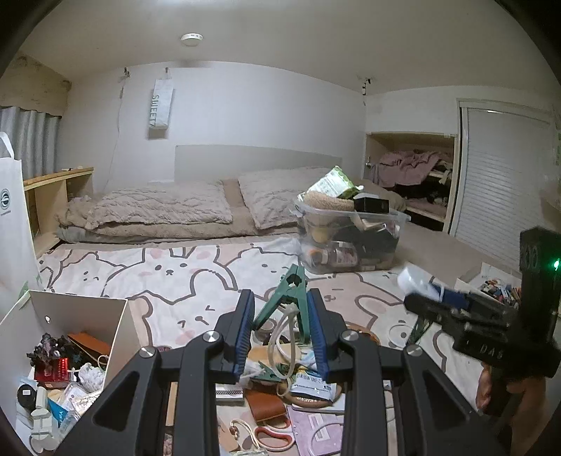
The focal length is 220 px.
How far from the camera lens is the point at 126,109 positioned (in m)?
0.846

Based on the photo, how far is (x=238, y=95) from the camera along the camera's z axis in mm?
1080

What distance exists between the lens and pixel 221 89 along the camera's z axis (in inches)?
40.45

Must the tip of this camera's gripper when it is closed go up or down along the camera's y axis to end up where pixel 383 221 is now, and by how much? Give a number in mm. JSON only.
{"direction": "up", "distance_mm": 96}

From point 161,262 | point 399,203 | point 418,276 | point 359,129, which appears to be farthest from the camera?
point 359,129

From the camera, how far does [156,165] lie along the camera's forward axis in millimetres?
1058

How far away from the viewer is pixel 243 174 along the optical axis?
1186 millimetres

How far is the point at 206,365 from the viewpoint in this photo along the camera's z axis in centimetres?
6.3

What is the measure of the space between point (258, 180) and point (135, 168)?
2.441 feet

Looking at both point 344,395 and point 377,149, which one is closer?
point 344,395

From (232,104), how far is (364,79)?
2.974ft

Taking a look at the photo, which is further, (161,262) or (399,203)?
(399,203)

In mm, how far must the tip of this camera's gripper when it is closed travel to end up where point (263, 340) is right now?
272

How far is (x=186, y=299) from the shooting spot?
0.477 metres

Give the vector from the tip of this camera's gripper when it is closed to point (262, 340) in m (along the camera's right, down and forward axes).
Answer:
(-0.029, 0.146, 0.230)

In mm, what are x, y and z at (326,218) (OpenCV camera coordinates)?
(139, -65, 613)

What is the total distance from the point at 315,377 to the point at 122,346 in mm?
287

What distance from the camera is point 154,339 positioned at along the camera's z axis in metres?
0.341

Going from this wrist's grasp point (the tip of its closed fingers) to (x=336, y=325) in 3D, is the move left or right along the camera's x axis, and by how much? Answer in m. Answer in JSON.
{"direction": "right", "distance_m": 0.026}

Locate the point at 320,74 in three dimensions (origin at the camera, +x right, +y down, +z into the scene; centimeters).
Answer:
(28.8, -113.5, 113.1)

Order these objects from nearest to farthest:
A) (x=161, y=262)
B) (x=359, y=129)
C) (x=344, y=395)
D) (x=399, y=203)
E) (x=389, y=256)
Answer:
(x=344, y=395), (x=161, y=262), (x=389, y=256), (x=399, y=203), (x=359, y=129)

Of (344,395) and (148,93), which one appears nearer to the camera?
(344,395)

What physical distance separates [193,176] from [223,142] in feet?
0.902

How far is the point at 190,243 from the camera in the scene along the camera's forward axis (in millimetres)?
778

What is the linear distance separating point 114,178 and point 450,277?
1719mm

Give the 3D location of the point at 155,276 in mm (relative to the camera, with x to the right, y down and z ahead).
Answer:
(-355, 104, 546)

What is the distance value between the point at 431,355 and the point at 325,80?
5.422 ft
